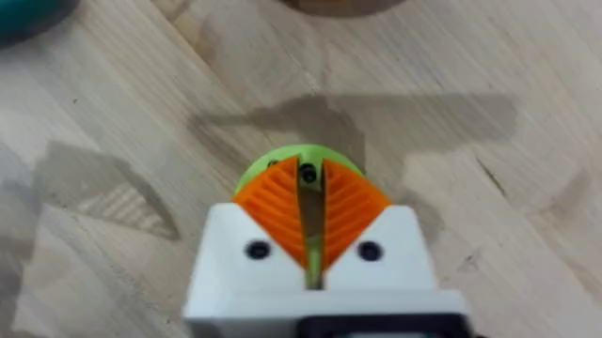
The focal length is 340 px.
What's the z-distance of pixel <173, 62> from the camera? Reply in plain English.
Seen from the camera, pixel <173, 62> lies at a depth of 8.6 inches.

distance from camera to pixel <523, 71>? Reply in plain English.
The camera's distance to pixel <523, 71> comes out to 8.3 inches.

Compute the depth of pixel <39, 115> in camera coordinates. Reply in plain English.
Pixel <39, 115> sits 8.9 inches from the camera.

How much distance lies between pixel <239, 139> and pixel <432, 256>, point to point? Reply in plain English.
A string stretched from pixel <239, 139> to pixel <432, 256> would measure 5.8 inches.

Report the depth value at pixel <514, 145>. Reply in plain English.
From where the picture was taken, pixel <514, 145> is about 8.5 inches away.

I want to know how far pixel <239, 139> is from the camera. Reply in plain English.
The depth at pixel <239, 139> is 8.8 inches.

How far off is pixel <503, 240> from whoever took this picture? Reply in plain English.
Relative to the camera, pixel <503, 240> sits at a depth of 8.7 inches.

